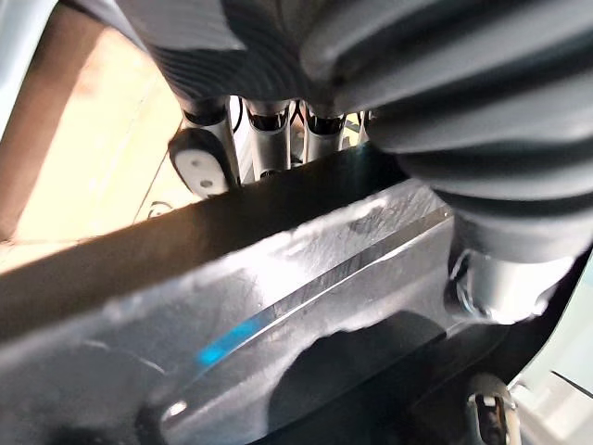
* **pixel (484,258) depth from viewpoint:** 8.0 cm
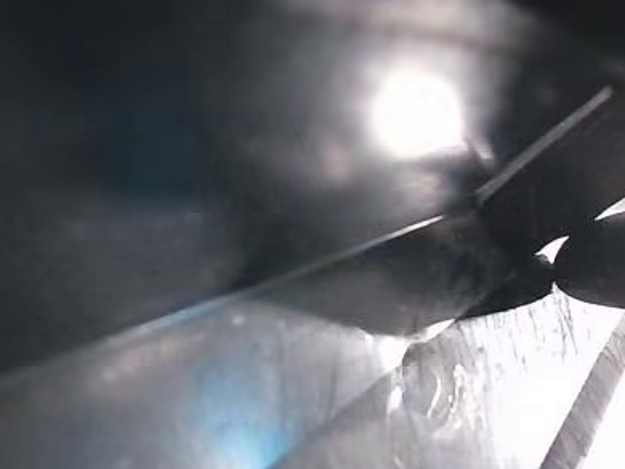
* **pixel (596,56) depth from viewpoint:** 6.0 cm
